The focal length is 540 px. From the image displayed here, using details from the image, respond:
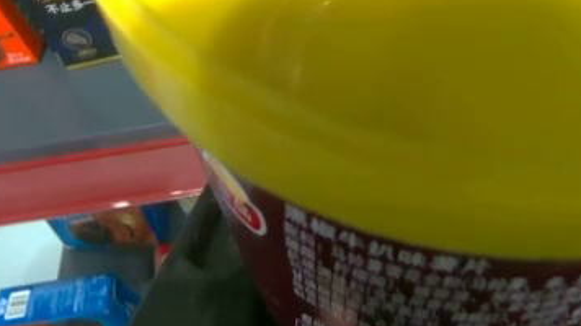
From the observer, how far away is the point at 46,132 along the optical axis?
34.2 centimetres

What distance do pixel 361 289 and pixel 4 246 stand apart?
55.66 inches

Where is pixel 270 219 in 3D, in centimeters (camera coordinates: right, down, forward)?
(-0.2, 0.5, 5.0)

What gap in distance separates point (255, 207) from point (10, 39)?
360 mm

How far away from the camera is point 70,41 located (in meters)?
0.348

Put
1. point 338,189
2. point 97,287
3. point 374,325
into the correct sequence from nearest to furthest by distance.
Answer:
point 338,189 < point 374,325 < point 97,287

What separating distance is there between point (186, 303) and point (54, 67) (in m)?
0.336

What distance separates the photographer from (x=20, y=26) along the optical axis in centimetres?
35.5

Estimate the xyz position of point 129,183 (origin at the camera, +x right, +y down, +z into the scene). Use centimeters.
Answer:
(-9.9, 1.2, 34.4)

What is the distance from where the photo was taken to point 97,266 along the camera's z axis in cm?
72.1

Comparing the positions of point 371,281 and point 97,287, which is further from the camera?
point 97,287

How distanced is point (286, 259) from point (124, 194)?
310mm

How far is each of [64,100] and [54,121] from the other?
0.016m

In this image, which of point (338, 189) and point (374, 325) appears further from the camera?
point (374, 325)

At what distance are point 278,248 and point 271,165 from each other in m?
0.016

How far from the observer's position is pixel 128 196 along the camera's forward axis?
0.349 metres

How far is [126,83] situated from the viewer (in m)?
0.353

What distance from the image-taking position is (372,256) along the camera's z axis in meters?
0.047

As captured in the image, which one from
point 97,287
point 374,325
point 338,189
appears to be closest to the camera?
point 338,189

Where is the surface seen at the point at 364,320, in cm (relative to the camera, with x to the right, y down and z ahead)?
(0.8, 1.7, 5.9)

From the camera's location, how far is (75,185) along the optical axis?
34.4cm

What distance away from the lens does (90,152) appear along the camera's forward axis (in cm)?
33.4
